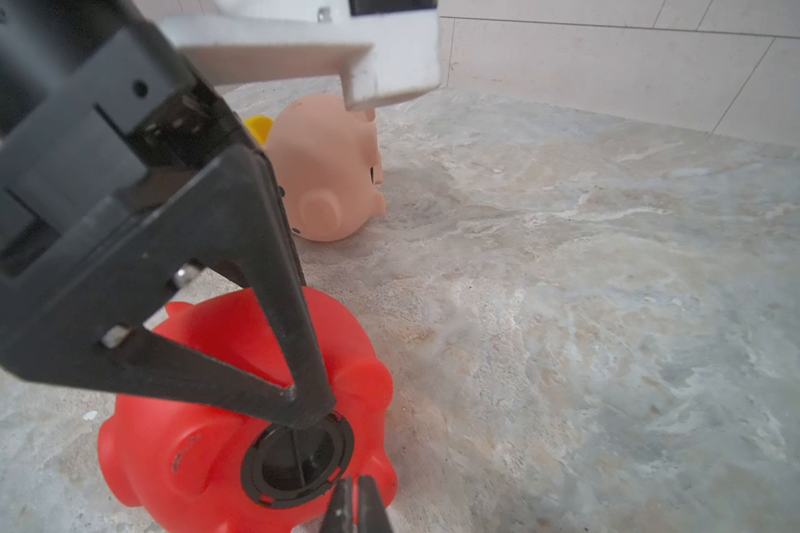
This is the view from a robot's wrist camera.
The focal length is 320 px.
- Sideways and up-down adjustment to point the claw at the pink pig? No need to be exact.
- 1 inch to the left; 3 inches up
- From the tips of the fingers, how far forward along the approach axis is the pink pig? No need to be exact.
- about 8 inches
